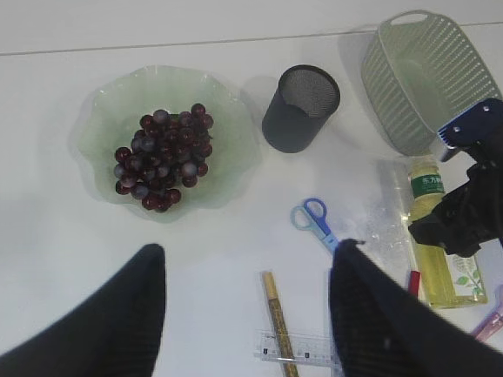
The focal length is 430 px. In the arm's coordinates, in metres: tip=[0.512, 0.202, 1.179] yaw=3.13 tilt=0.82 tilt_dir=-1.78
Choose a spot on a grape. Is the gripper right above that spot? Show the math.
Grape: pixel (122, 152)
Where the gripper would land: (170, 337)
Error right in the image: about -0.073 m
Error up in the image: about 0.189 m
Image right, in the arm's axes = (cos(yaw), sin(yaw)) = (cos(3.13), sin(3.13)) = (-1.000, 0.012)
Image up, in the arm's axes = (-sin(yaw), cos(yaw)) = (-0.012, -1.000)
Move = error right * image right + error up * image up = -0.073 * (-1.000, 0.012) + 0.189 * (-0.012, -1.000) = (0.071, -0.190) m
Target = tip + move = (0.512, 0.202) + (0.071, -0.190) = (0.583, 0.012) m
Distance to move = sqrt(0.071^2 + (-0.190)^2) = 0.203 m
Lined up (within 0.02 m)? 0.203 >= 0.02, so no
